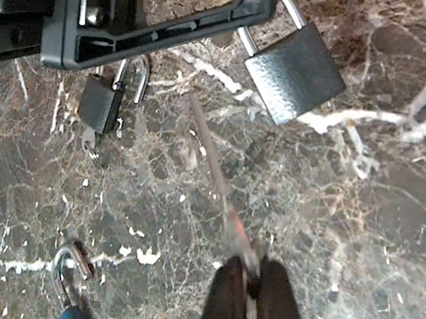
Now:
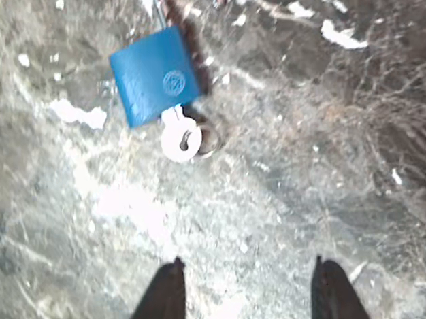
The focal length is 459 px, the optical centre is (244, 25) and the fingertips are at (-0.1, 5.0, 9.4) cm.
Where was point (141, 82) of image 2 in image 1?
out of view
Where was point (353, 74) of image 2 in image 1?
[160, 283]
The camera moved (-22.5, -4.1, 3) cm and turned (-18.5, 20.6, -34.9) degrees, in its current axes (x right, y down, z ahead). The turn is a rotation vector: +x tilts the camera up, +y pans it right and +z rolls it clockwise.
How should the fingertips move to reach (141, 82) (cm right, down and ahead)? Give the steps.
Same point in image 1: out of view, so can't triangulate
Estimated depth ≈ 21.0 cm
Right of the camera ≈ -4.7 cm
Down from the camera ≈ 2.4 cm
Offset = (right, down, depth) − fingertips = (-4.7, 2.4, 21.0) − (-0.1, 5.0, 9.4) = (-4.6, -2.6, 11.6) cm
Between the fingers? no
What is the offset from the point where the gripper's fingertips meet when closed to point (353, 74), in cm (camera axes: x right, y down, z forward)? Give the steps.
Same point in image 1: (160, 283)
Lens distortion: small
With the camera's turn undone = (160, 283) rotated by (18.5, -20.6, 34.9) degrees = (-111, 0)
Disparity in x = -111 − 353 = -464 px
Pixels from centre = -111 − 244 = -355 px
Depth = (focal length × move right − pixels from centre × move ahead) ÷ disparity = (459 × (-22.5) − (-355) × 3) ÷ (-464) = (-10327.5 − (-1065)) ÷ (-464) = -9262.5 ÷ (-464) = 20.0 cm
Right of the camera = (x − centre x) × depth ÷ focal length = (353 − 244) × 20.0 ÷ 459 = 4.7 cm
Down from the camera = (y − centre y) × depth ÷ focal length = (74 − 25) × 20.0 ÷ 459 = 2.1 cm
Offset = (right, down, depth) − fingertips = (4.7, 2.1, 20.0) − (-0.1, 5.0, 9.4) = (4.8, -2.9, 10.6) cm
Between the fingers? no
